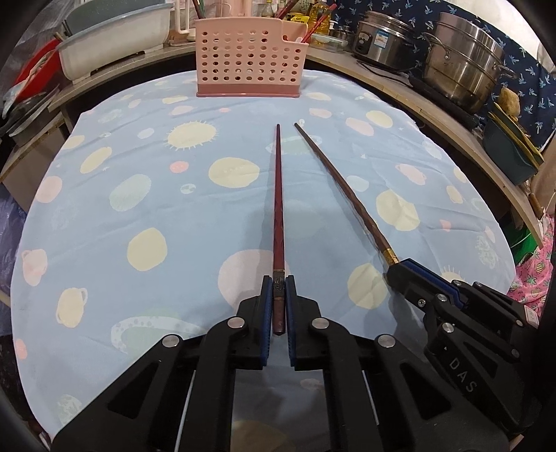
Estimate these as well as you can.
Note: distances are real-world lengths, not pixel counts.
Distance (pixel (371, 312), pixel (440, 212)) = 16.7 cm.
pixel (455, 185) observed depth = 25.1 cm.
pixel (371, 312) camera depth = 13.1 cm.
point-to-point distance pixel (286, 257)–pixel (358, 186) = 11.2 cm.
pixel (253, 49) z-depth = 25.1 cm.
